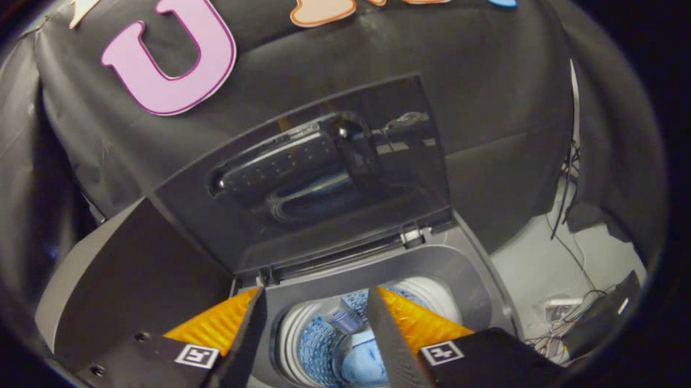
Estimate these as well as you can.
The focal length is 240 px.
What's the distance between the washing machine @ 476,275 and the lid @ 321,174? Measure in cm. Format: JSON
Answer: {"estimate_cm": 22}
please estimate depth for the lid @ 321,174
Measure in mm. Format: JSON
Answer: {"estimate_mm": 253}
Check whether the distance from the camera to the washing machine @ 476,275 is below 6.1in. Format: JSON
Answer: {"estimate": false}
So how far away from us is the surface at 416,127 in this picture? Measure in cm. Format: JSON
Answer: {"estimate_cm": 23}
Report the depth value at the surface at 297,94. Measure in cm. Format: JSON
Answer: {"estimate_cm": 38}
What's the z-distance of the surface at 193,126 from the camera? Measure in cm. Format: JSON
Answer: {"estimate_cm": 38}
